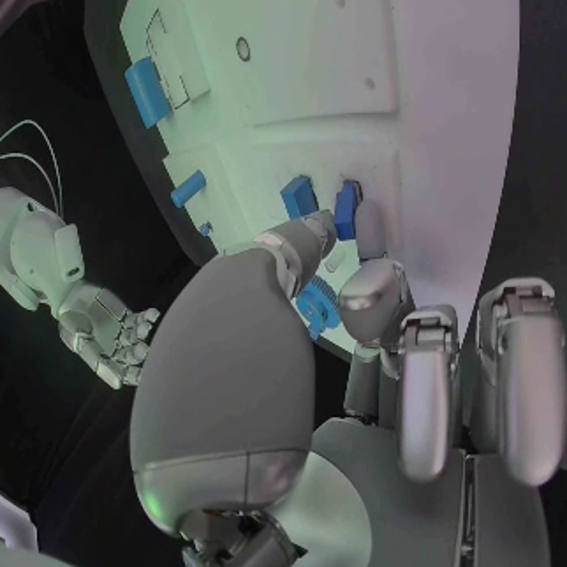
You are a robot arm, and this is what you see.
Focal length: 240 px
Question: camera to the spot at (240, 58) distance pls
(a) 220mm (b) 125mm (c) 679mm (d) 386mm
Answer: b

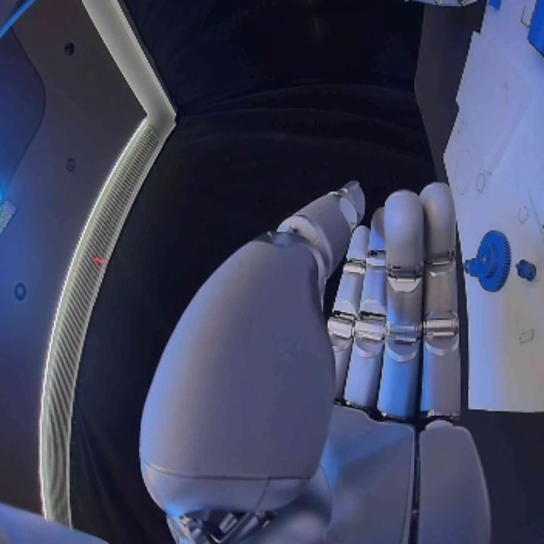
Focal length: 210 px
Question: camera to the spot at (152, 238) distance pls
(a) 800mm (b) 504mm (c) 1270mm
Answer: c

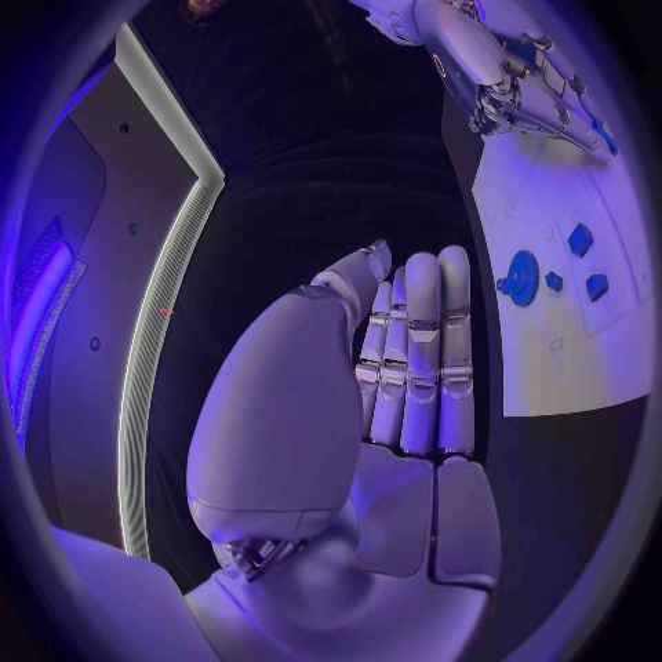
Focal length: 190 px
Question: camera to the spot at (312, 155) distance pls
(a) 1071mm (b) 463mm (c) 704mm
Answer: a

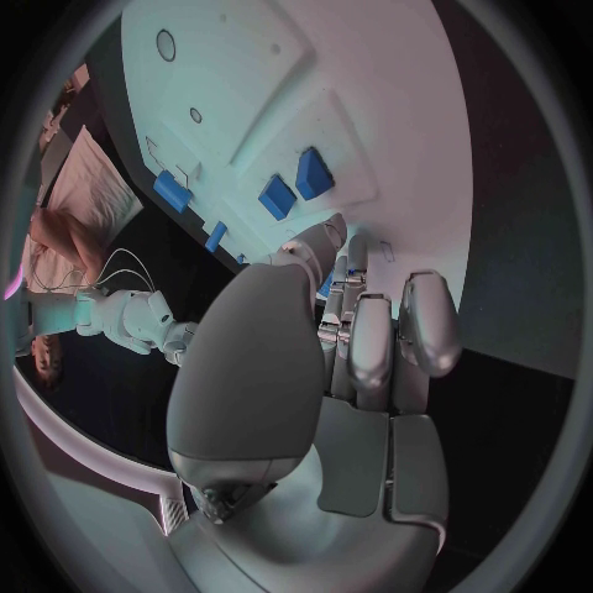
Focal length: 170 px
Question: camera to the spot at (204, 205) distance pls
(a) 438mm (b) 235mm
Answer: b

